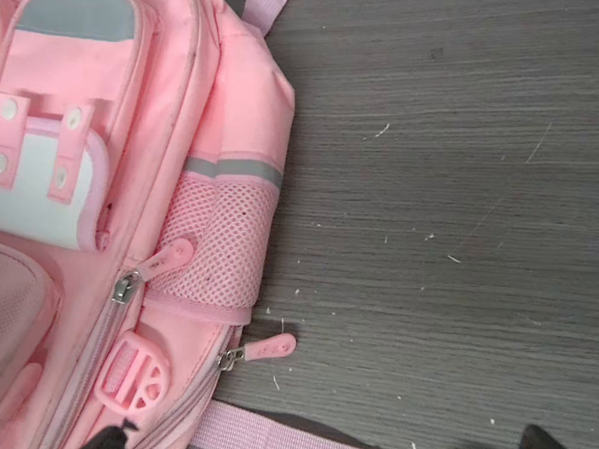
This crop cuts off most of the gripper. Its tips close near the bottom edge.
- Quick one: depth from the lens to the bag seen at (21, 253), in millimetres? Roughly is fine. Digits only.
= 217
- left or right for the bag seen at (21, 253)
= left
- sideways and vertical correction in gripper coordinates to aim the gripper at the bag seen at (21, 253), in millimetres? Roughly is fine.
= left: 163 / down: 28
